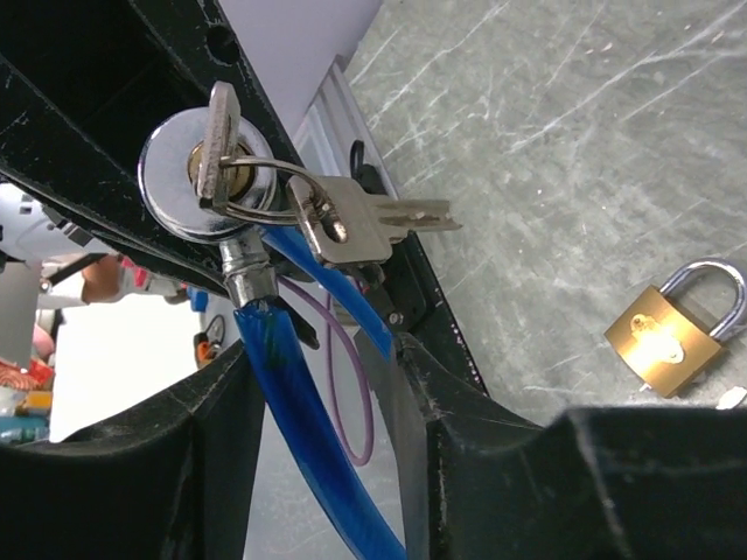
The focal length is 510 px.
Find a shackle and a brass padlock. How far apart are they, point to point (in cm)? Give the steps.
Shackle: pixel (693, 268), depth ≈ 26.7 cm
Brass padlock: pixel (667, 349), depth ≈ 26.4 cm
Gap across the image ≈ 4.5 cm
Depth gap = 26.7 - 26.4 = 0.3 cm
Total distance = sqrt(gap across the image^2 + depth gap^2) = sqrt(4.5^2 + 0.3^2) = 4.5 cm
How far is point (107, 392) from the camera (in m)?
2.472
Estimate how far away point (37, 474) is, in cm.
4.4
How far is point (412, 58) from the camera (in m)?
0.521
